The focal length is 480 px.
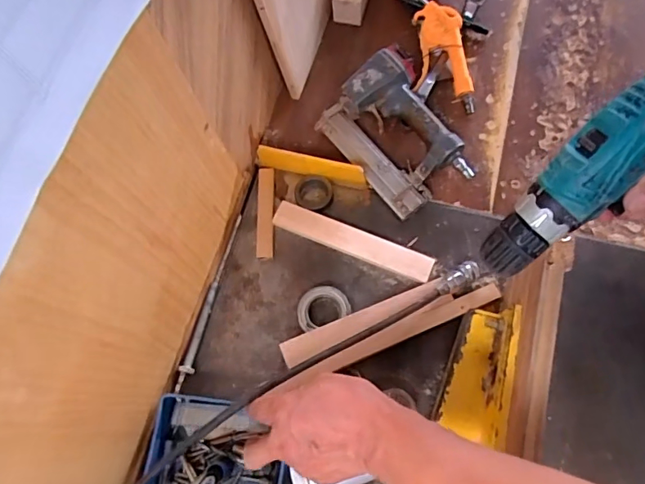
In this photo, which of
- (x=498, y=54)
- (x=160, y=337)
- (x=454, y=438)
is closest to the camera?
(x=454, y=438)

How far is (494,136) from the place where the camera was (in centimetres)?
62.6

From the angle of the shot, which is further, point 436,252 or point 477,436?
point 436,252

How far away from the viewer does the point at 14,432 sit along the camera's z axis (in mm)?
324

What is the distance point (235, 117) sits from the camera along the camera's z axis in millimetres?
568

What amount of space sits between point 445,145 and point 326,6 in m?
0.290

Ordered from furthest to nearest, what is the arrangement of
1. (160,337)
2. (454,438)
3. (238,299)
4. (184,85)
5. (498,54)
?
(498,54)
(238,299)
(160,337)
(184,85)
(454,438)

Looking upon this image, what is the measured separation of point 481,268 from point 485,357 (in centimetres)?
12.5

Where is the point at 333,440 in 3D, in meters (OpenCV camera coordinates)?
(0.010, 0.161, 0.392)

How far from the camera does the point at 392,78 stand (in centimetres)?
61.2

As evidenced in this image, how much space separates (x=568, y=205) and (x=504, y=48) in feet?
1.378

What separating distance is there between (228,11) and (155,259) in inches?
10.30

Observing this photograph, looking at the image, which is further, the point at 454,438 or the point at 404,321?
the point at 404,321

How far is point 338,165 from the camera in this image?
0.578m

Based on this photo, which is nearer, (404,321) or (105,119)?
(105,119)

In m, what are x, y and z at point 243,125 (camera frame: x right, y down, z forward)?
(-0.095, -0.141, 0.588)

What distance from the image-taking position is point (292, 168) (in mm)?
614

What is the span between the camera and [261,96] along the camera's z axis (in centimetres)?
62.1

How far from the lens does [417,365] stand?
534mm

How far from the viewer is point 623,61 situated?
65.7cm

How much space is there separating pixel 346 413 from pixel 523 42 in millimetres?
581

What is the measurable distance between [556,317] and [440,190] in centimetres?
24.3

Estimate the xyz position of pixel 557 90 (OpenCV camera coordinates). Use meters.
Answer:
(0.325, -0.210, 0.646)
